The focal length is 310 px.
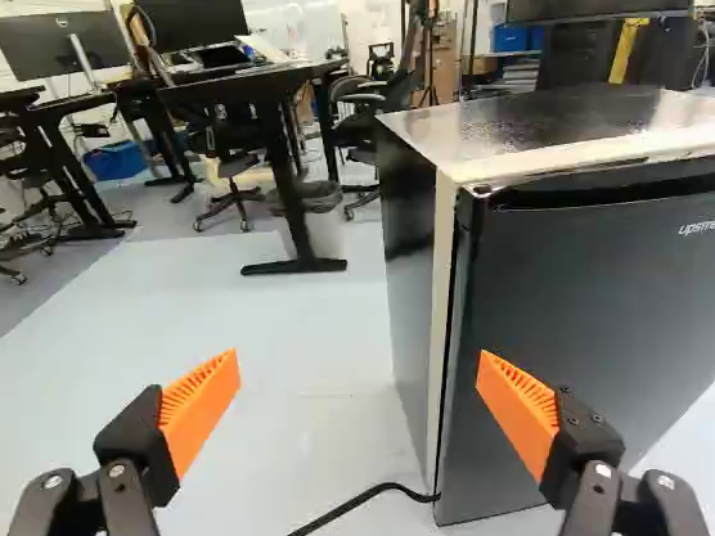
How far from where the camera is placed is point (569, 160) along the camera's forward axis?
273mm

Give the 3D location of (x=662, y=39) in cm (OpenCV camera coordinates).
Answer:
(316.1, -237.3, 314.9)

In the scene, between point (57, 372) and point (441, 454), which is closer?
point (441, 454)

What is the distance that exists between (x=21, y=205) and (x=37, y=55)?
2125 mm

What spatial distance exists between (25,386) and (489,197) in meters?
1.69

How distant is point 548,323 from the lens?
12.61 inches

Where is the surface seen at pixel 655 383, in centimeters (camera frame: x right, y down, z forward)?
(44.3, 17.2, 43.3)

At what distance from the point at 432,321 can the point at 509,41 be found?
184.88 inches

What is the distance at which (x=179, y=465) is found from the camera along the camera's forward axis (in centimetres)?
11.8

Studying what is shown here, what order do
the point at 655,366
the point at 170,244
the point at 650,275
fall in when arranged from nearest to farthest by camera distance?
the point at 650,275 < the point at 655,366 < the point at 170,244

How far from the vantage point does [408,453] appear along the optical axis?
75.5 centimetres

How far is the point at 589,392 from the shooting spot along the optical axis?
411 mm

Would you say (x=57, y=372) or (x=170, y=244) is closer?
(x=57, y=372)

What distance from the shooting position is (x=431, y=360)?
45.5cm

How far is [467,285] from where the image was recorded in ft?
0.94

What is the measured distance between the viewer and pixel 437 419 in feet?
1.58

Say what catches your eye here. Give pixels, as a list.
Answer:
- fridge (412, 238)
